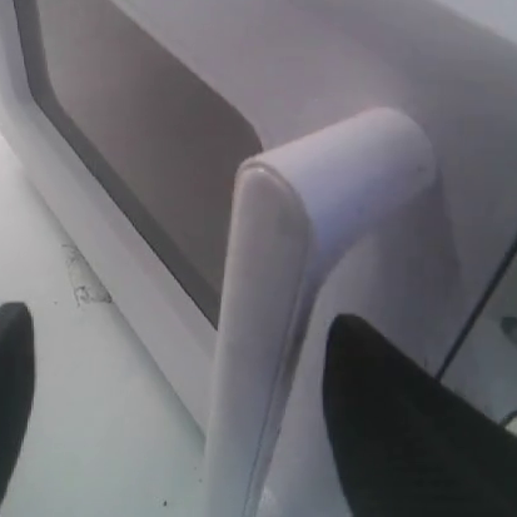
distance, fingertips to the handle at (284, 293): 26 mm
